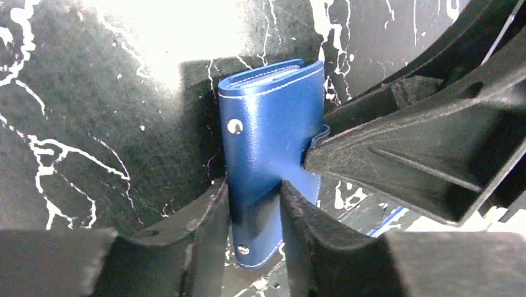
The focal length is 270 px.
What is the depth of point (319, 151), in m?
0.141
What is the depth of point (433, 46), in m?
0.146
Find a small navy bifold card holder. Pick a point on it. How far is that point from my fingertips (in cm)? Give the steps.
Where the fingertips would meet: at (253, 183), depth ≈ 14.9 cm
Small navy bifold card holder: at (271, 96), depth ≈ 11.4 cm
Ahead = object depth − fingertip depth = 11.4 − 14.9 = -3.5 cm
Right of the fingertips ≈ 0.8 cm
Down from the fingertips ≈ -4.1 cm
Total distance = √(ahead² + right² + down²) = √((-3.5)² + 0.8² + (-4.1)²) = 5.4 cm
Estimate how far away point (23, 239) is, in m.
0.033
